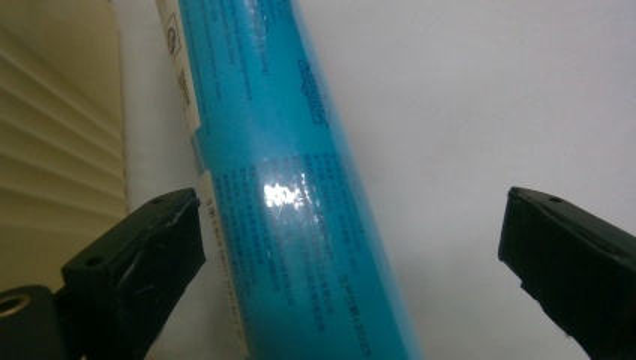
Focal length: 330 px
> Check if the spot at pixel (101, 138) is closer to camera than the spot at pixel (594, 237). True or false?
False
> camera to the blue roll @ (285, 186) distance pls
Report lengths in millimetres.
97 millimeters
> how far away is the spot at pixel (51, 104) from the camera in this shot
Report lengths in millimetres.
107 millimeters
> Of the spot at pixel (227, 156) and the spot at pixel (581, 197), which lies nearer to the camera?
The spot at pixel (227, 156)
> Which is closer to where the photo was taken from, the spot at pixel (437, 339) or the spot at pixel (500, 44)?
The spot at pixel (437, 339)
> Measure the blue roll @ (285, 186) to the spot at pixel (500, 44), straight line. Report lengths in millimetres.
159 millimeters
